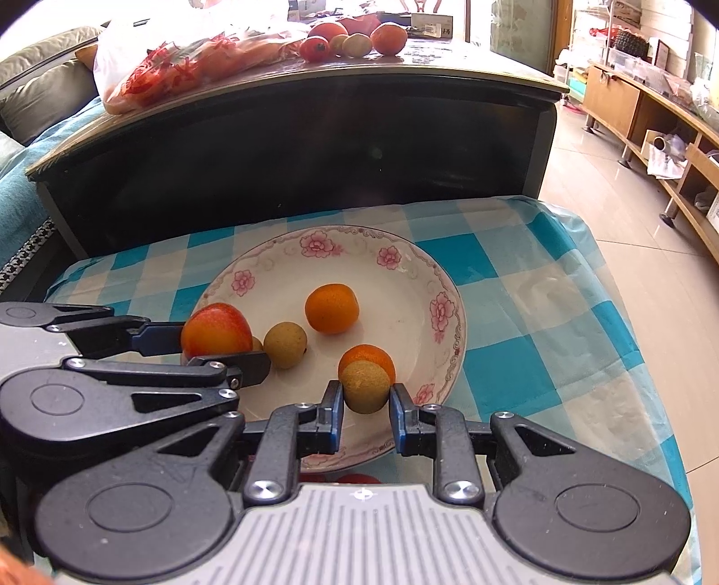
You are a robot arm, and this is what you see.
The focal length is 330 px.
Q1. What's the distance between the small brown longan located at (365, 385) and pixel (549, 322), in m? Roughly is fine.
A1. Approximately 0.15 metres.

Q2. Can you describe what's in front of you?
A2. My gripper holds a small round brown fruit over a flower-patterned plate with more fruit on it, on a checkered tablecloth, while another gripper holds a red and yellow fruit at the left.

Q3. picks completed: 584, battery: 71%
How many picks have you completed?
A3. I have completed 584 picks.

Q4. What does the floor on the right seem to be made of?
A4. It seems to be made of glossy tiles.

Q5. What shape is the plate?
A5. The plate is round.

